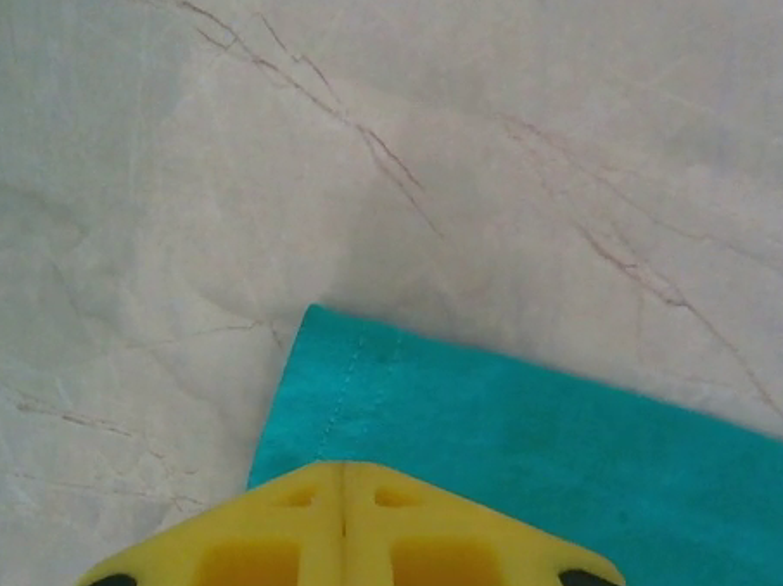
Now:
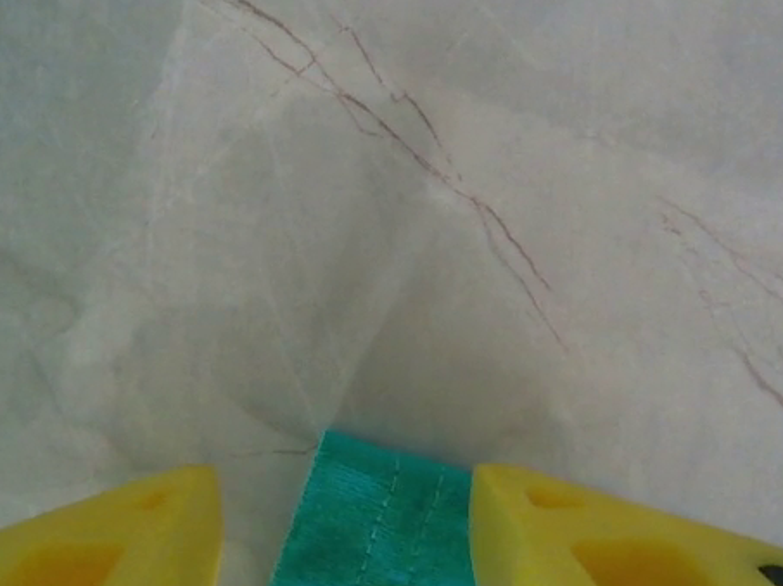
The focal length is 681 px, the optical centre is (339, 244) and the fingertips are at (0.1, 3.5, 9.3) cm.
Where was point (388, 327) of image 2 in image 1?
[303, 228]
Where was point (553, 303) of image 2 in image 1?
[428, 200]
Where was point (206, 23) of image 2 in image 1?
[160, 20]
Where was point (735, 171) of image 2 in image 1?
[558, 88]
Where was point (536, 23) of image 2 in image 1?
out of view
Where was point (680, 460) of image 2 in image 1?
[543, 318]
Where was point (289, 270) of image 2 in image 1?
[229, 191]
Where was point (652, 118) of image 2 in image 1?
[488, 54]
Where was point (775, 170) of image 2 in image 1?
[590, 84]
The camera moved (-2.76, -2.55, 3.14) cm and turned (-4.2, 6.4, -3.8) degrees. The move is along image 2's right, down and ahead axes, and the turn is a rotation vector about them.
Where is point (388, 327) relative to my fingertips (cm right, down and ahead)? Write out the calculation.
Match in image 1: (303, 228)
Lens distortion: small
Without the rotation = (303, 228) rotated by (4.2, -6.4, 3.8) degrees = (228, 172)
Shift in x = 228 - 388 = -160 px
Pixels from centre = 228 - 339 = -111 px
Depth = (focal length × move right - pixels from centre × move ahead) / shift = (681 × (-2.76) - (-111) × 3.14) / (-160) = (-1879.56 - (-348.54)) / (-160) = -1531.02 / (-160) = 9.6 cm
Right of the camera = (x - centre x) × depth / focal length = (388 - 339) × 9.6 / 681 = 0.7 cm
Down from the camera = (y - centre y) × depth / focal length = (327 - 244) × 9.6 / 681 = 1.2 cm
From the fingertips = (right, down, depth) - fingertips = (0.7, 1.2, 9.6) - (0.1, 3.5, 9.3) = (0.6, -2.3, 0.3) cm
Between the fingers? no
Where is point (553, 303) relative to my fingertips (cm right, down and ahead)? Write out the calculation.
Match in image 1: (428, 200)
Lens distortion: small
Without the rotation = (428, 200) rotated by (4.2, -6.4, 3.8) degrees = (356, 154)
Shift in x = 356 - 553 = -197 px
Pixels from centre = 356 - 339 = 17 px
Depth = (focal length × move right - pixels from centre × move ahead) / shift = (681 × (-2.76) - 17 × 3.14) / (-197) = (-1879.56 - 53.38) / (-197) = -1932.94 / (-197) = 9.8 cm
Right of the camera = (x - centre x) × depth / focal length = (553 - 339) × 9.8 / 681 = 3.1 cm
Down from the camera = (y - centre y) × depth / focal length = (303 - 244) × 9.8 / 681 = 0.8 cm
From the fingertips = (right, down, depth) - fingertips = (3.1, 0.8, 9.8) - (0.1, 3.5, 9.3) = (3.0, -2.7, 0.5) cm
Between the fingers? no
